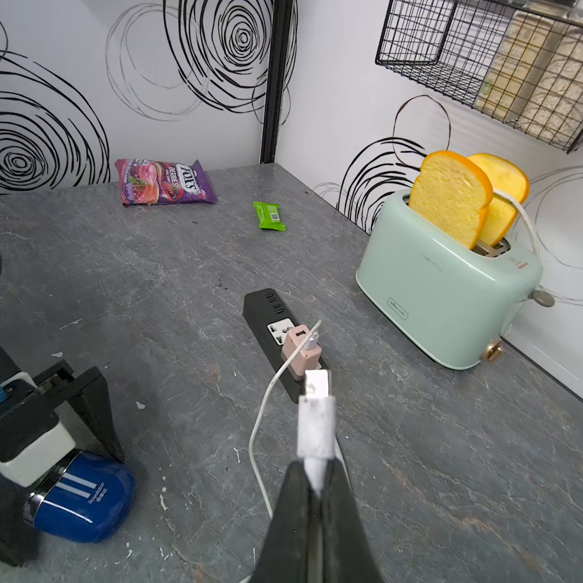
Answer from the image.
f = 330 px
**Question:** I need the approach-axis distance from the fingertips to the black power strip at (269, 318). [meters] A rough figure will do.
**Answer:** about 0.31 m

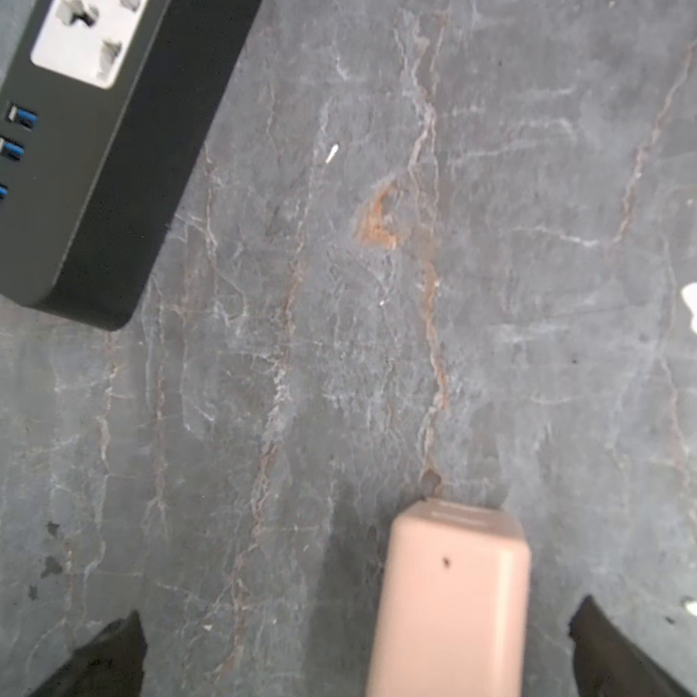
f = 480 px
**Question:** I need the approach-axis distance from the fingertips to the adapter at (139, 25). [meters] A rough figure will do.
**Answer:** about 0.09 m

